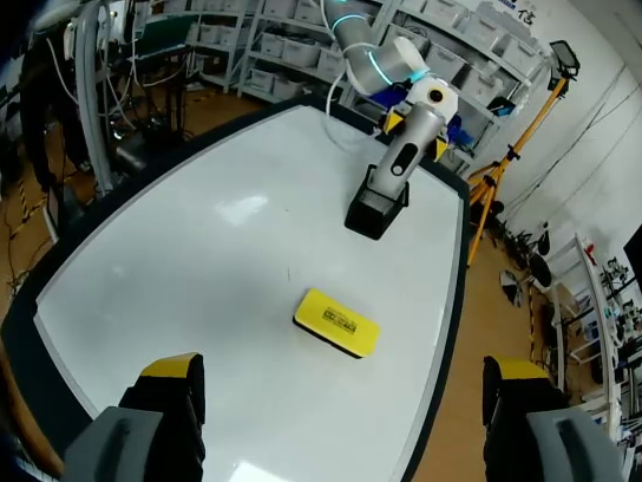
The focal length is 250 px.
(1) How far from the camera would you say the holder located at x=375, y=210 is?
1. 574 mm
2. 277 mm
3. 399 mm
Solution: 3
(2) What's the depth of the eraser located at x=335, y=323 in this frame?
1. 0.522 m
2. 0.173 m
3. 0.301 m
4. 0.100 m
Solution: 3
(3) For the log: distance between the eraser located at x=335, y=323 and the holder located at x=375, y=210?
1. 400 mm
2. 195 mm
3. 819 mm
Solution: 2
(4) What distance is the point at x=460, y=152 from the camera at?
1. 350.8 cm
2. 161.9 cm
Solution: 2
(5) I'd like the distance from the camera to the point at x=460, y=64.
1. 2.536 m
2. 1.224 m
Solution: 2
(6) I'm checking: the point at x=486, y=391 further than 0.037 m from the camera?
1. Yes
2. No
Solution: 1
